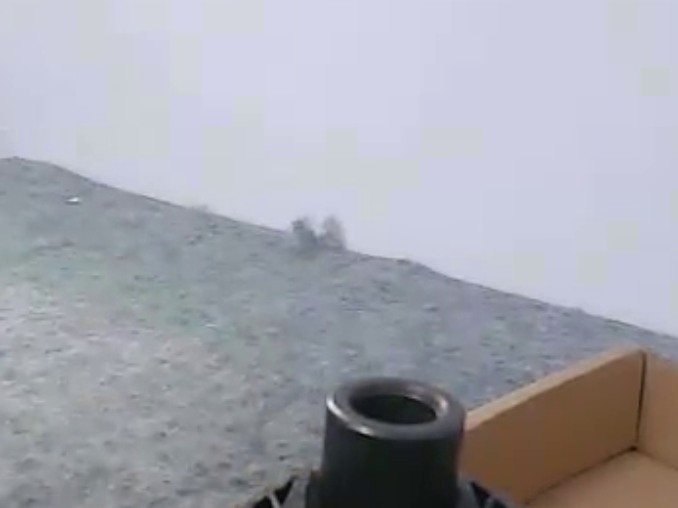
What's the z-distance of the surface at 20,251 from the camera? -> 20.0in
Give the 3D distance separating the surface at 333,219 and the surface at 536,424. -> 11.3in
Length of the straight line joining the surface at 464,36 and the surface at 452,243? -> 4.4in
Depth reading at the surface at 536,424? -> 10.7in
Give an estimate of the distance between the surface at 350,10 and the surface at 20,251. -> 8.8in
